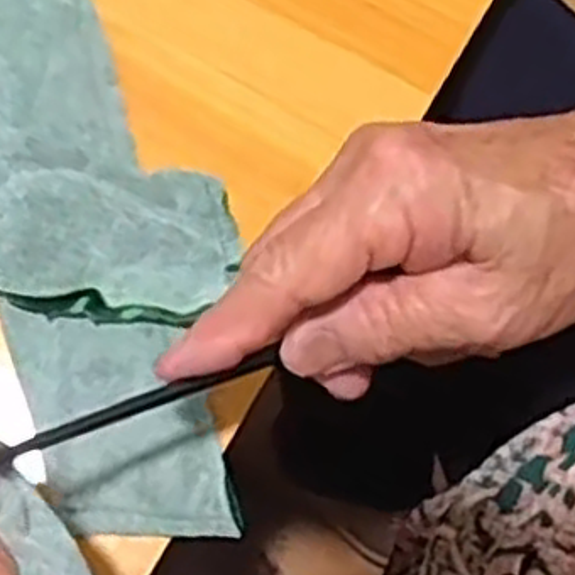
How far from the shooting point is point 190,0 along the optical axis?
0.430m

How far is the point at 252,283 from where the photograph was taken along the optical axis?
0.306 meters

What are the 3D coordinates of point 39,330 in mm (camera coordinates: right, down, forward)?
(-90, 16, 387)

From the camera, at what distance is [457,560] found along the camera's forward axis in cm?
40.3

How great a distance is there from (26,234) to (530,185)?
0.175 m

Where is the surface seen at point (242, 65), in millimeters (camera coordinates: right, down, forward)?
(-18, -87, 425)

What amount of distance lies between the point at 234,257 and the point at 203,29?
0.094m

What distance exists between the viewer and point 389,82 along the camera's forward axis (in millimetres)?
432

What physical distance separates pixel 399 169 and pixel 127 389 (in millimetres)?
139

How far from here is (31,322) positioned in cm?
38.7

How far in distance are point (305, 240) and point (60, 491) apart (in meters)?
0.139

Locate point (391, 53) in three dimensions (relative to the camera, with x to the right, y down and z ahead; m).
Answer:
(0.040, -0.092, 0.435)

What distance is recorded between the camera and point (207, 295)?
0.396 meters

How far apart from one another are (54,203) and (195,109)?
6.9 centimetres

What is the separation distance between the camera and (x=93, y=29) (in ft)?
1.368

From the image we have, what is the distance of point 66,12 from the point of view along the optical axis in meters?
0.411

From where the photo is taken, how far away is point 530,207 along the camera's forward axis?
0.983ft
